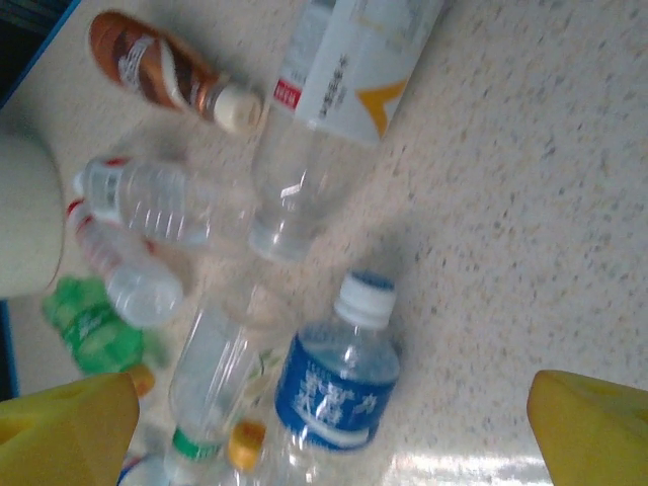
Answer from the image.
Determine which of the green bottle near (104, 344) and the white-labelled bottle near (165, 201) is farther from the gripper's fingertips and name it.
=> The green bottle
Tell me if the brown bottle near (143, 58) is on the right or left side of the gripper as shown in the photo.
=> Left
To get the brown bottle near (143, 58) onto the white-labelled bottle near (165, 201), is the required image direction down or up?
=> Down
